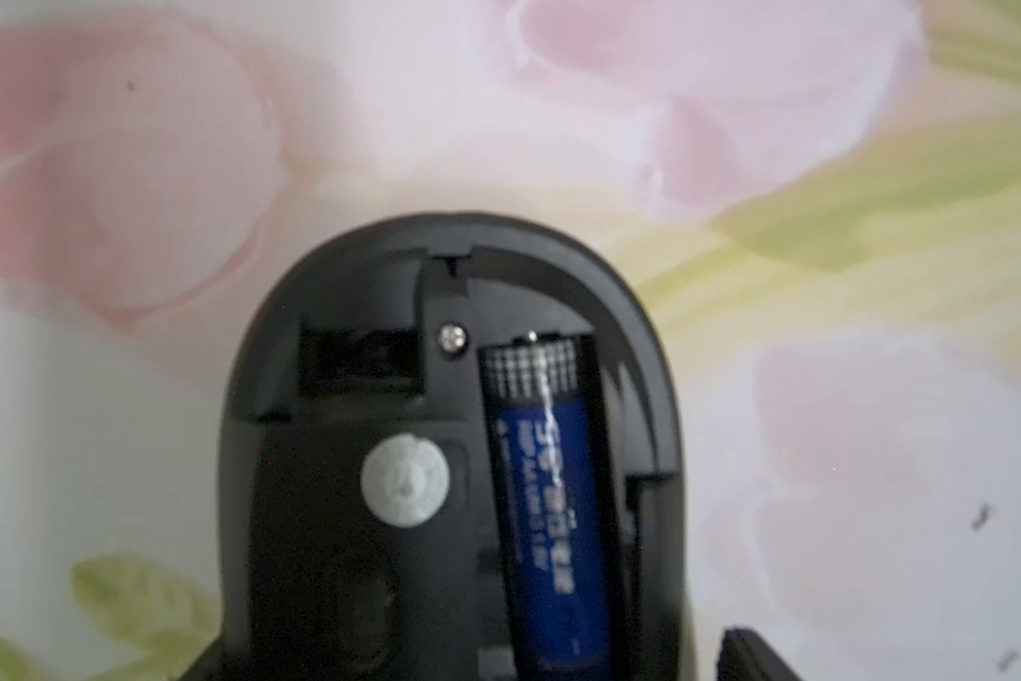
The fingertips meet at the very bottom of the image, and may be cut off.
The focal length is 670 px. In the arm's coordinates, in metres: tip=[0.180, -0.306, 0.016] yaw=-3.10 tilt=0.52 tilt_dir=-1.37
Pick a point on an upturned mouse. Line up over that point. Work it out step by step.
Upturned mouse: at (350, 516)
Going straight down, the gripper lands at: (485, 668)
Error right in the image ≈ -0.014 m
Error up in the image ≈ 0.025 m
Image right, in the arm's axes = (cos(yaw), sin(yaw)) = (cos(-3.10), sin(-3.10)) = (-0.999, -0.042)
Image up, in the arm's axes = (-sin(yaw), cos(yaw)) = (0.042, -0.999)
Move = error right × image right + error up × image up = -0.014 × (-0.999, -0.042) + 0.025 × (0.042, -0.999) = (0.015, -0.024) m
New position = tip + move = (0.180, -0.306) + (0.015, -0.024) = (0.195, -0.330) m
Length of the move = √(0.015² + (-0.024)²) = 0.028 m
Lined up already (within 0.02 m)? 0.028 ≥ 0.02, so no
